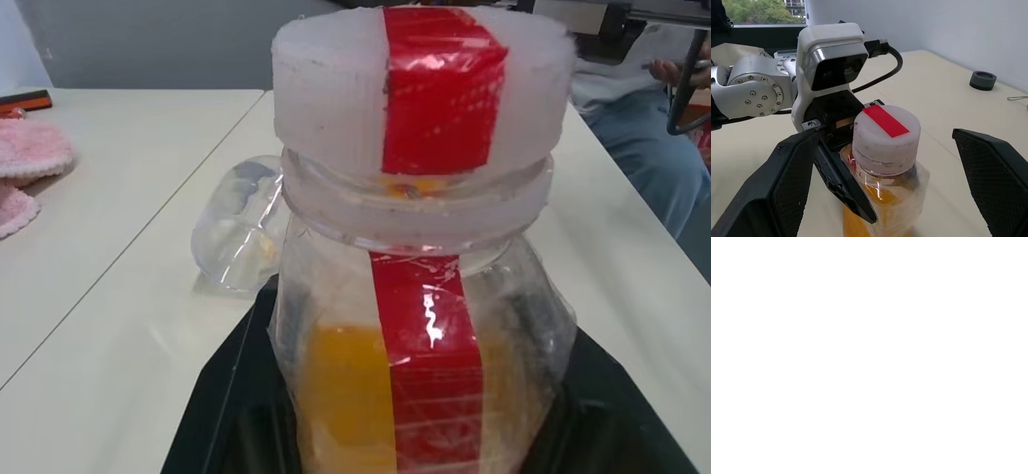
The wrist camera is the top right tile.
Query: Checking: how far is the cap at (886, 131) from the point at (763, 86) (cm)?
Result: about 15.0 cm
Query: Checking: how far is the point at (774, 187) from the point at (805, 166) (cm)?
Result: about 2.4 cm
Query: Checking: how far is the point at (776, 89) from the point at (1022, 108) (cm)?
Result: about 56.1 cm
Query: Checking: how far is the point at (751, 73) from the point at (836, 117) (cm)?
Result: about 10.4 cm
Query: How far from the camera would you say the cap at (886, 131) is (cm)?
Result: about 10.6 cm
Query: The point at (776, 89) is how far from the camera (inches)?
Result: about 8.1 in
